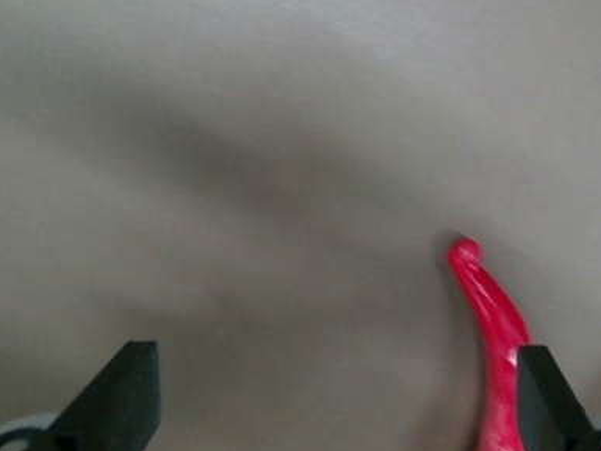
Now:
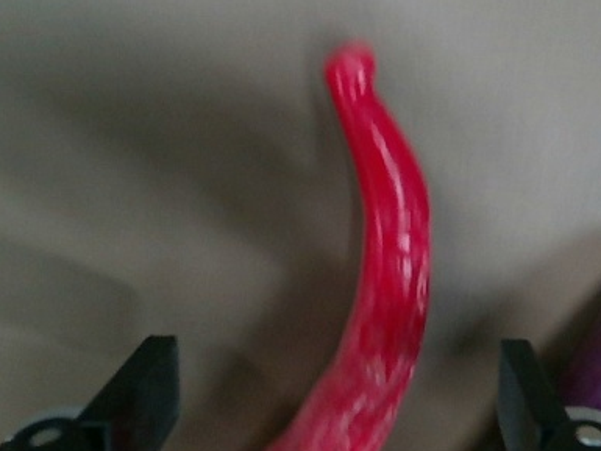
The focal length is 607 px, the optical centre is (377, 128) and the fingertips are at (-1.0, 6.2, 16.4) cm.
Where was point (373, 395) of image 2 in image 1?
out of view
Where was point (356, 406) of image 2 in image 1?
out of view
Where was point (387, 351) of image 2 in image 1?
[516, 437]
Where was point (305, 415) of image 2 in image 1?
out of view
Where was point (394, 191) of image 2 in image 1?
[503, 328]
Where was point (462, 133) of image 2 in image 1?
[548, 285]
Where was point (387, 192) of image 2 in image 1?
[502, 334]
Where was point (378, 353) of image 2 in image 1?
[510, 439]
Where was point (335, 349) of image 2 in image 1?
[475, 445]
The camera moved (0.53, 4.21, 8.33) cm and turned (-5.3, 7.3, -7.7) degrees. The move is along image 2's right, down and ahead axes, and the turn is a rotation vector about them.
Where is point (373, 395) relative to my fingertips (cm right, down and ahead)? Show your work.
Match in image 1: out of view, so can't triangulate
Estimated depth: about 15.1 cm
Right of the camera = (x - centre x) * depth / focal length = (373 - 377) * 15.1 / 607 = -0.1 cm
Down from the camera = (y - centre y) * depth / focal length = (395 - 128) * 15.1 / 607 = 6.6 cm
From the fingertips = (right, down, depth) - fingertips = (-0.1, 6.6, 15.1) - (-1.0, 6.2, 16.4) = (0.9, 0.4, -1.3) cm
Between the fingers? yes
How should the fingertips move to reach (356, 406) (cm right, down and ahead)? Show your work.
Match in image 1: out of view, so can't triangulate
Estimated depth: about 15.0 cm
Right of the camera = (x - centre x) * depth / focal length = (356 - 377) * 15.0 / 607 = -0.5 cm
Down from the camera = (y - centre y) * depth / focal length = (406 - 128) * 15.0 / 607 = 6.9 cm
From the fingertips = (right, down, depth) - fingertips = (-0.5, 6.9, 15.0) - (-1.0, 6.2, 16.4) = (0.5, 0.7, -1.4) cm
Between the fingers? yes
